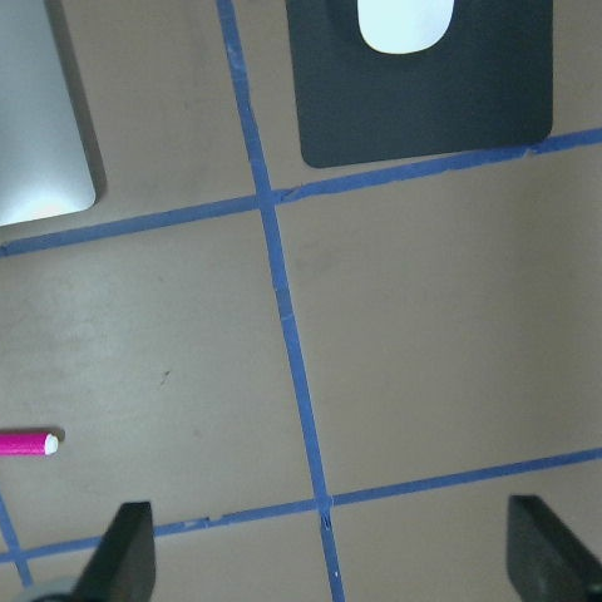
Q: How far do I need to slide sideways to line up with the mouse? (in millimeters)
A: right 61
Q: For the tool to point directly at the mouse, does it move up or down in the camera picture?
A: up
